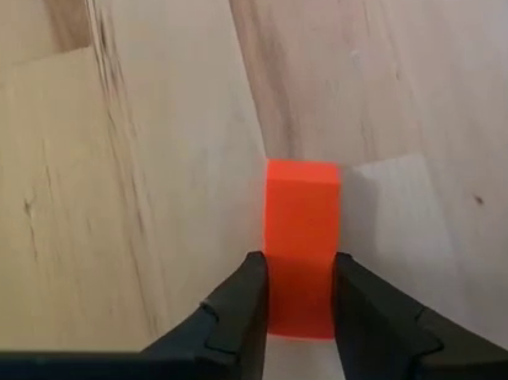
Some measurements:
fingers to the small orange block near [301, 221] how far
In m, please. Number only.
0.019
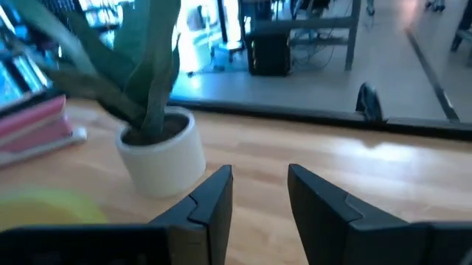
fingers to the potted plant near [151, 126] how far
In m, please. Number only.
0.197
